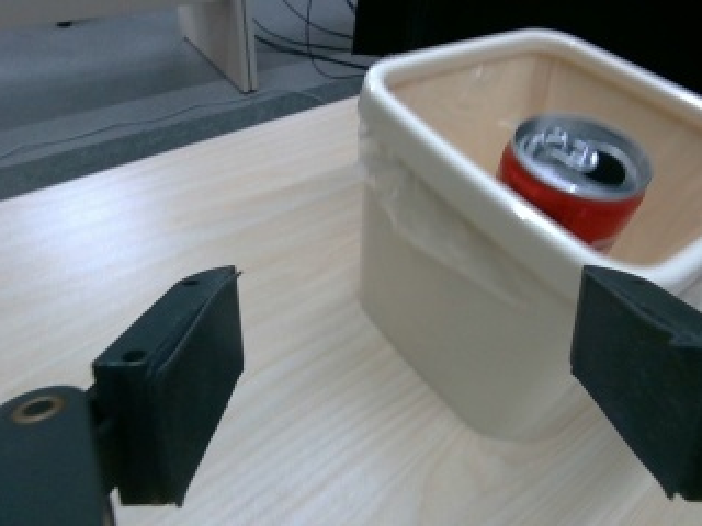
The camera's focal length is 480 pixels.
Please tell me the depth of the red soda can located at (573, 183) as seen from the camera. 171 mm.
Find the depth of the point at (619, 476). 250 mm.
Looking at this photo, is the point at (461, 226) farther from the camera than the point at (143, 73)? No.
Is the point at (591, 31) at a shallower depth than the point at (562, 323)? No.
